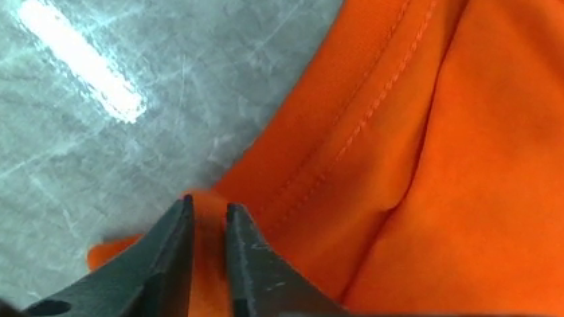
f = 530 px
### State the lateral offset of the orange cloth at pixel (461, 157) with respect to the gripper tips. No need to be exact. Reply in plain English.
Best guess: 3 in right.

